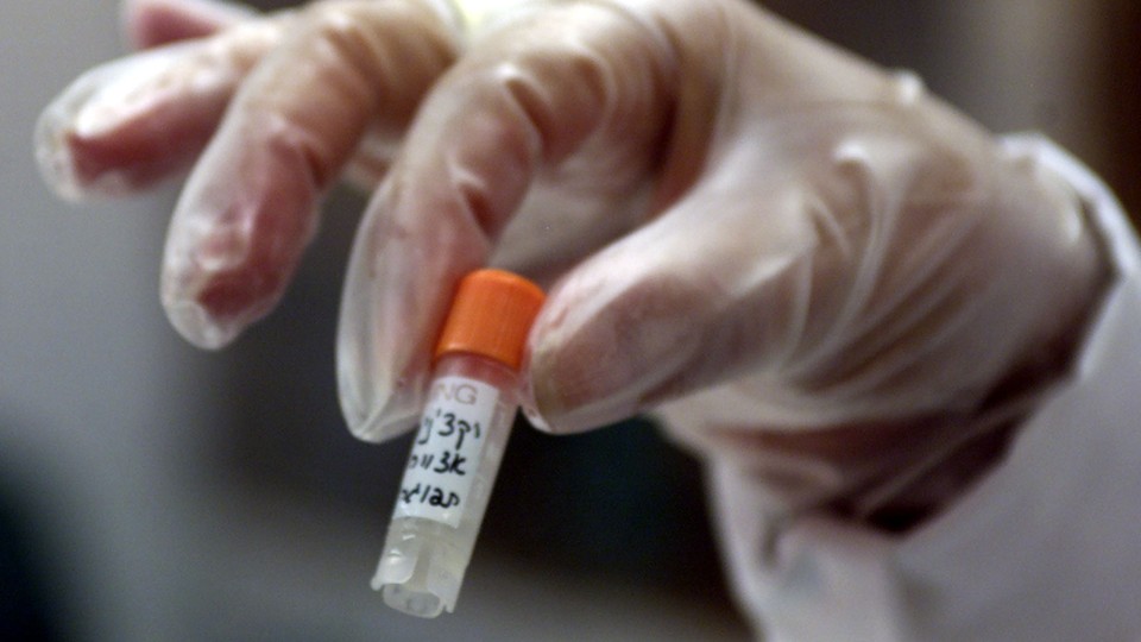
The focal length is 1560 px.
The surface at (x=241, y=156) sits 23.8 centimeters from the camera.
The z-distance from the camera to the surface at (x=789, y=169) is 25.8 centimeters.
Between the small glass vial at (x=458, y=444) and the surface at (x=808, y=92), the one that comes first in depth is the small glass vial at (x=458, y=444).
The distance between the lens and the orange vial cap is 20.9 centimeters.
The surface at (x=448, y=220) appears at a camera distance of 22.6 centimeters.
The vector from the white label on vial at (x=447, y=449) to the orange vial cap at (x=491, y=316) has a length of 2.0 centimeters.
